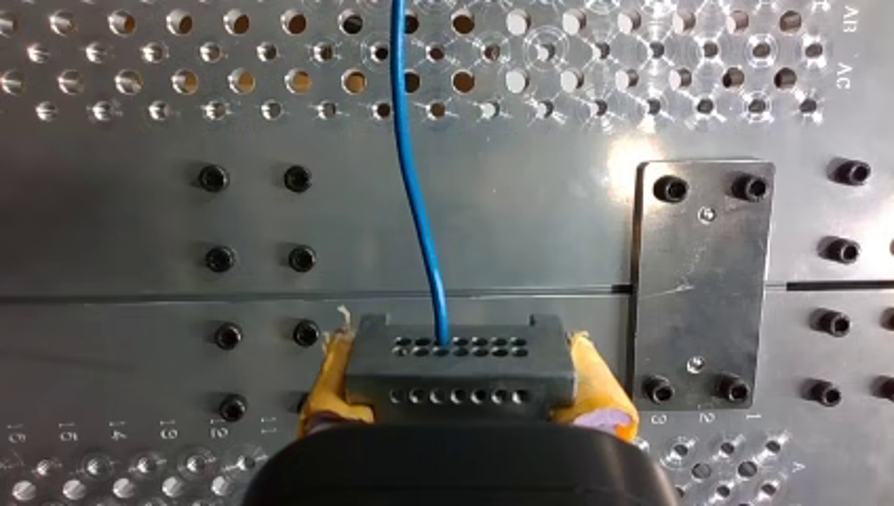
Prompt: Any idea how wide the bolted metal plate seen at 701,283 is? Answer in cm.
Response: about 5 cm

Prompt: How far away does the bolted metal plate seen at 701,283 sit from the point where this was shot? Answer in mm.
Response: about 249 mm

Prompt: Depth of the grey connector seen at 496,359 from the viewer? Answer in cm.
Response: about 12 cm

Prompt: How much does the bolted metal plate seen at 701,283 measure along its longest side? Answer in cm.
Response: about 10 cm

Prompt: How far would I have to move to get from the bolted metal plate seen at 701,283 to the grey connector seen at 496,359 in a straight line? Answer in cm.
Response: about 16 cm

